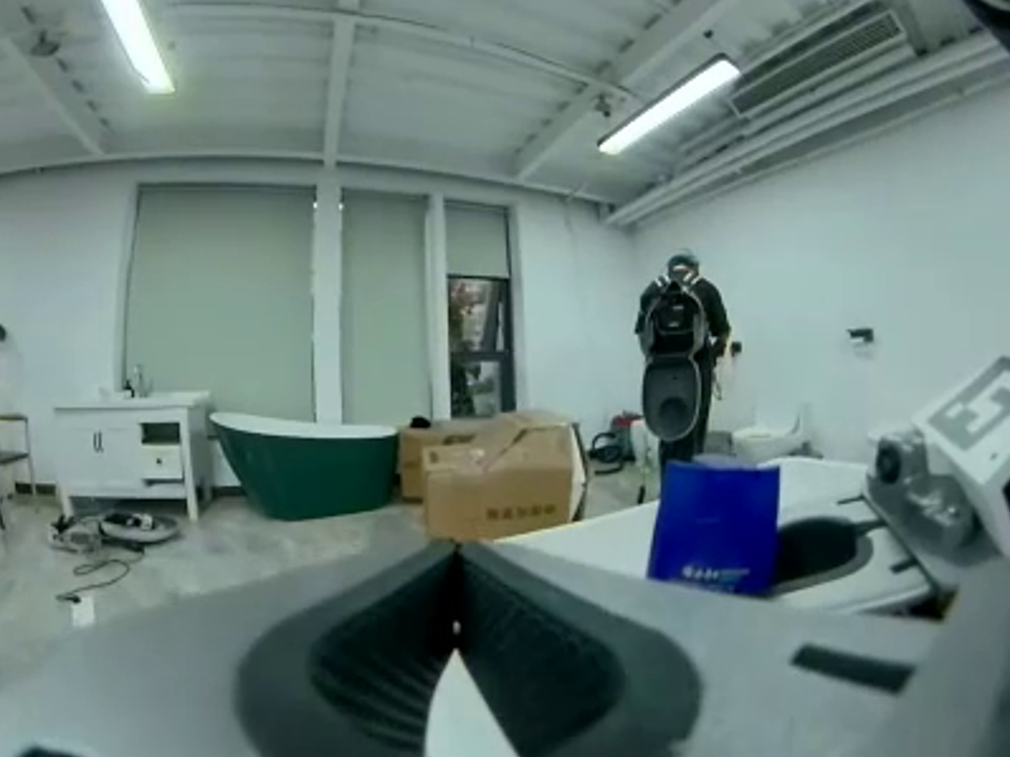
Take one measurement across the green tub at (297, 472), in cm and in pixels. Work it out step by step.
True span ≈ 106.6 cm
Edges: (232, 464), (394, 478)
Span in the image = √((394 - 232)² + (478 - 464)²) = 163 px
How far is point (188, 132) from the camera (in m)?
2.441
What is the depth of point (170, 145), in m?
2.397
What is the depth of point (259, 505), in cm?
227.0
